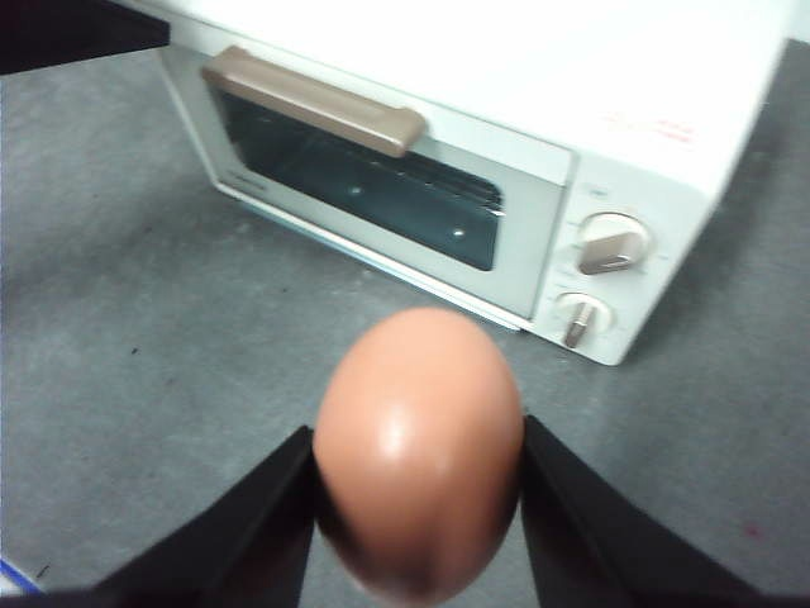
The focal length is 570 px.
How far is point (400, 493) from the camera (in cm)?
9.1
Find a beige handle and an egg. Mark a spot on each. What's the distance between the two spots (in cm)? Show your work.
Beige handle: pixel (386, 129), depth ≈ 29.0 cm
Egg: pixel (418, 443), depth ≈ 9.1 cm
Offset in the image plane ≈ 11.1 cm
Depth offset = 29.0 - 9.1 = 19.9 cm
Total distance = sqrt(offset in the image plane^2 + depth offset^2) = sqrt(11.1^2 + 19.9^2) = 22.8 cm
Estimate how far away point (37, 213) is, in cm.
52.6
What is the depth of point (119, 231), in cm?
51.1
